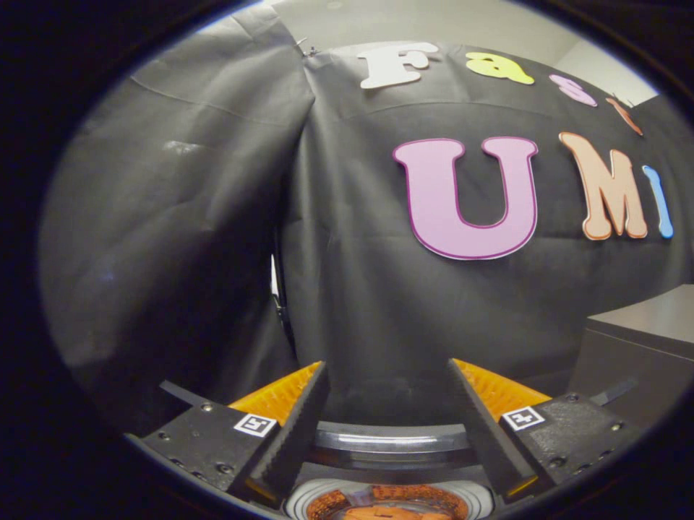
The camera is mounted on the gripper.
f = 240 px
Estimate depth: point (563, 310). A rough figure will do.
34 centimetres.

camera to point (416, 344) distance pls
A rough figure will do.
46 centimetres.

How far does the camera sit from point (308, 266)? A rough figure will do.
42 centimetres.

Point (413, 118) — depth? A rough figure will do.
45 centimetres.

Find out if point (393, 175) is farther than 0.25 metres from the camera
Yes.

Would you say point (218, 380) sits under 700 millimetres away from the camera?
Yes.

